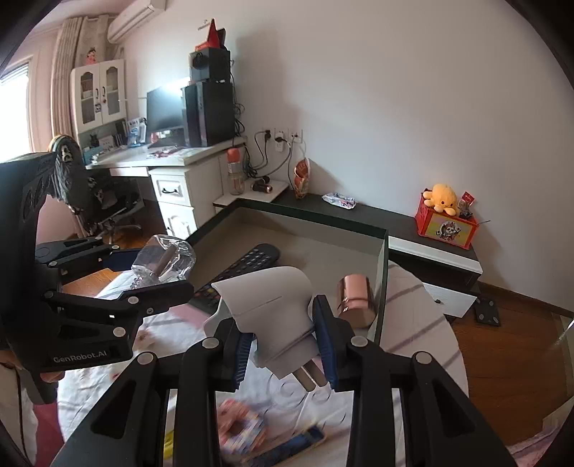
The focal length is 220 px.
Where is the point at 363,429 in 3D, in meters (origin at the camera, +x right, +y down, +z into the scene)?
(0.020, 0.045, 0.038)

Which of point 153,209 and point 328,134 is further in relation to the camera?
point 153,209

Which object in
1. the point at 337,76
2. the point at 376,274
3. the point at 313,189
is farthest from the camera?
the point at 313,189

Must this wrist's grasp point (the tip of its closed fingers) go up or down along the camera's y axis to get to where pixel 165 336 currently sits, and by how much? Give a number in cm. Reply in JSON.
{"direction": "down", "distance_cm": 7.6}

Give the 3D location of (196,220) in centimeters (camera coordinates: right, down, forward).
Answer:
(-44.6, -13.2, 108.2)

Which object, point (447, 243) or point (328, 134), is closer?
point (447, 243)

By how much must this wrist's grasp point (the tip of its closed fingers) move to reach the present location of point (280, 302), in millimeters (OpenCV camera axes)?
(-2, -12, -34)

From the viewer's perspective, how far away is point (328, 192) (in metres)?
1.277

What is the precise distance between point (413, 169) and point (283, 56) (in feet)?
3.125

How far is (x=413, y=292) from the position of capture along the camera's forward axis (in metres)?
0.287

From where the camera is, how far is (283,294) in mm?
98

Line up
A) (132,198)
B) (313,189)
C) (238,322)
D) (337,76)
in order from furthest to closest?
(132,198)
(313,189)
(337,76)
(238,322)

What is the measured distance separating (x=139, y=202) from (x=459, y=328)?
2.934m

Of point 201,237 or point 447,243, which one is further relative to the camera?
point 447,243

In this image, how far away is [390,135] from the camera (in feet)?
3.111

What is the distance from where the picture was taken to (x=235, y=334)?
0.083 metres

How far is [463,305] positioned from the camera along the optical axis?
0.857m

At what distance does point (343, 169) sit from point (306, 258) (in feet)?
3.192

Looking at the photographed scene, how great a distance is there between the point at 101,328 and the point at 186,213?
1.082 meters

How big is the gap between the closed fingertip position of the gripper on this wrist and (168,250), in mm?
101

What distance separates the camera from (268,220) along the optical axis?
0.405 m

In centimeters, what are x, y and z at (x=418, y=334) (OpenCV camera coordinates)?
(17.5, 11.3, 23.0)

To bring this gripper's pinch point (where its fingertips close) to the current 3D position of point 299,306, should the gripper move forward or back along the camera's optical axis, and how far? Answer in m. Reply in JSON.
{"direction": "back", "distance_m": 0.030}

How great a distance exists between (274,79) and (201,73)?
16.23 inches

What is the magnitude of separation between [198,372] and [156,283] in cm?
10.9

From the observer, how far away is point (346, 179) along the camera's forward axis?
1186mm

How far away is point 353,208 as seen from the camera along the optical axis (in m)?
1.163
